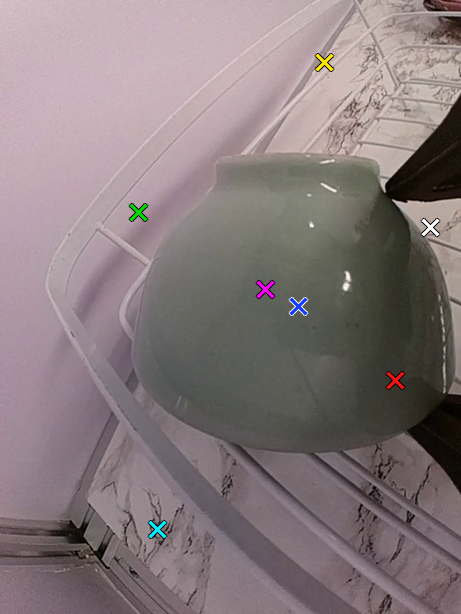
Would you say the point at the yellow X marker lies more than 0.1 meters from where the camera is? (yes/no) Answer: yes
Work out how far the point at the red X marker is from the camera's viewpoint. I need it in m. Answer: 0.066
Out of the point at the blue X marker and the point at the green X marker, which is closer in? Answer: point at the blue X marker
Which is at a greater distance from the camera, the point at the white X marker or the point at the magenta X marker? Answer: point at the white X marker
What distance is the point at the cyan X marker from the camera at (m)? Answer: 0.163
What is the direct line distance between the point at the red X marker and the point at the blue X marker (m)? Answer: 0.028
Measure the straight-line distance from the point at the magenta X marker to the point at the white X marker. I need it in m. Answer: 0.152
